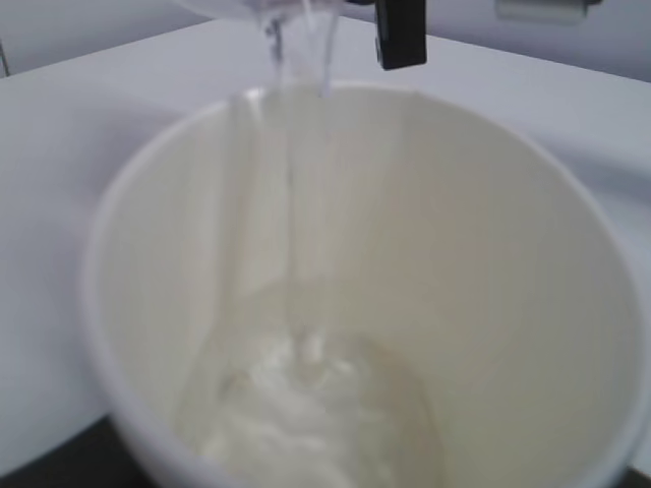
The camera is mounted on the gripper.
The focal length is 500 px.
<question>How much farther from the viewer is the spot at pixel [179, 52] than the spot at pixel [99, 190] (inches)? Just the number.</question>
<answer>8.4</answer>
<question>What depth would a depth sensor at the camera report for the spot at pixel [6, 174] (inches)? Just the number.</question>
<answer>10.8</answer>
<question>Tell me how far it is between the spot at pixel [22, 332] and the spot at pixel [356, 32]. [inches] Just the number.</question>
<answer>21.3</answer>
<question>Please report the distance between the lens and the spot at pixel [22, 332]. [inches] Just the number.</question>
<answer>7.4</answer>
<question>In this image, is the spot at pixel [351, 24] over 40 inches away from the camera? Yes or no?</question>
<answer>no</answer>
